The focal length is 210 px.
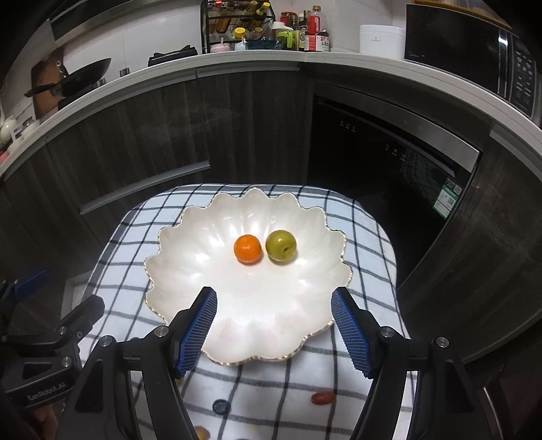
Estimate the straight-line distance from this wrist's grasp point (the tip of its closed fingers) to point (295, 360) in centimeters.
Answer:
16.1

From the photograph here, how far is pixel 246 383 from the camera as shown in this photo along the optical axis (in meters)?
0.207

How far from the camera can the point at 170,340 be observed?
6.8 cm

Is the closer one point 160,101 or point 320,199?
point 320,199

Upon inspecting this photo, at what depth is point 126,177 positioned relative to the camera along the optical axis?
0.591 metres

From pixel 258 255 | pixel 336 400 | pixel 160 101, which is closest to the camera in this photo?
pixel 336 400

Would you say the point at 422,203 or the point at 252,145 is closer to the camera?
the point at 422,203

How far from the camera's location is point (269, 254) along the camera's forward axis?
312 millimetres

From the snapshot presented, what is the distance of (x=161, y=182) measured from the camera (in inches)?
26.36

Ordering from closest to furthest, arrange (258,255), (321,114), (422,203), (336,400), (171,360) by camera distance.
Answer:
1. (171,360)
2. (336,400)
3. (258,255)
4. (422,203)
5. (321,114)

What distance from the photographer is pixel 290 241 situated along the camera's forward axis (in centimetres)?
30.9

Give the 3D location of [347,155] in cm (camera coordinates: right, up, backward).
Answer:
(23.3, 25.0, -60.6)

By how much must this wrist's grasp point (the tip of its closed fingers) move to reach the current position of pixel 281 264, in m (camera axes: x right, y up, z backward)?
(0.011, -0.012, -0.199)

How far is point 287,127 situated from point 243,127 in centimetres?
17.7

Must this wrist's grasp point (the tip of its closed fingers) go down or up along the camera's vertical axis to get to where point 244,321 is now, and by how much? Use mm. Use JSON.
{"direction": "down", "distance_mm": 82}

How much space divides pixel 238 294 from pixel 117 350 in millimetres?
238

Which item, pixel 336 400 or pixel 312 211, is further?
pixel 312 211

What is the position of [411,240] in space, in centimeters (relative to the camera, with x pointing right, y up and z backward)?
(36.2, -1.8, -46.6)

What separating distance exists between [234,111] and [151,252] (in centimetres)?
53.1

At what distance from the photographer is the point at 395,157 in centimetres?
42.9

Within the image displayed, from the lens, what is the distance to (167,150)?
1.988 ft

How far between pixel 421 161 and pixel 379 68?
0.235 m

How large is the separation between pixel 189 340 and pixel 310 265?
0.850ft

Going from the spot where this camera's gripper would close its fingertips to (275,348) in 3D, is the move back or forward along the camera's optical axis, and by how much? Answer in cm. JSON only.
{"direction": "forward", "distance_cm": 8.1}

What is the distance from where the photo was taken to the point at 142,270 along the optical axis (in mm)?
318

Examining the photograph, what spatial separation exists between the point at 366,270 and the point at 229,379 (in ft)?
0.865

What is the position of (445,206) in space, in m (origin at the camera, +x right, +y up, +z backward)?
(0.370, 0.057, -0.333)
